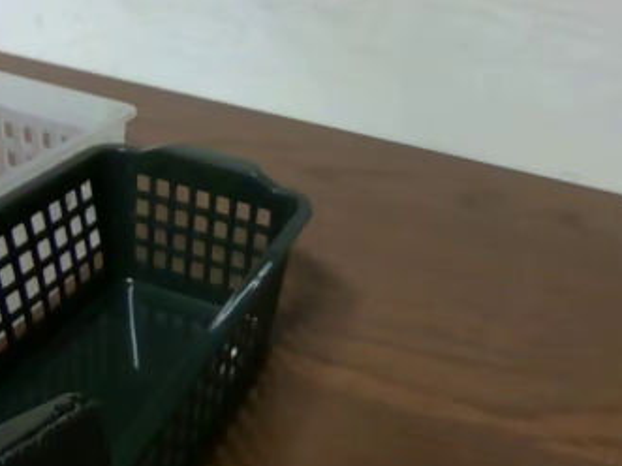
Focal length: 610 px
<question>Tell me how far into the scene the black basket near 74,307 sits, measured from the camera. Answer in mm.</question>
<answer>roughly 350 millimetres</answer>
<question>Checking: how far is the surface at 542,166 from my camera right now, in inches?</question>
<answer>roughly 22.4 inches</answer>
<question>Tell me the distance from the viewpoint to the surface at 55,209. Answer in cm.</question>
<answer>roughly 33.2 centimetres</answer>
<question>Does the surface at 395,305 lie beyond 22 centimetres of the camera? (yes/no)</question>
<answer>yes</answer>
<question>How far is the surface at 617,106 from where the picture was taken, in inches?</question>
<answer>roughly 20.4 inches</answer>
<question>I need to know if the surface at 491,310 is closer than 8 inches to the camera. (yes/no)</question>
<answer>no</answer>
